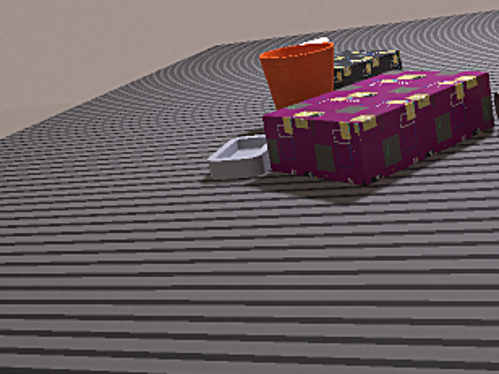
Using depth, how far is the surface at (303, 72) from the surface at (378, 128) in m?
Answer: 0.229
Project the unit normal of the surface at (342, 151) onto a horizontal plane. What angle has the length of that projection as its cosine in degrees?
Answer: 0
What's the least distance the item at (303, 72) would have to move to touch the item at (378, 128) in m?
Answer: 0.068
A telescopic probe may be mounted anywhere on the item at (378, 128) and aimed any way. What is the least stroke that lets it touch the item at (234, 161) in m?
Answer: 0.005
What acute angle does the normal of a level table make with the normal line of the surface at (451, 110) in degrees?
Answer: 90
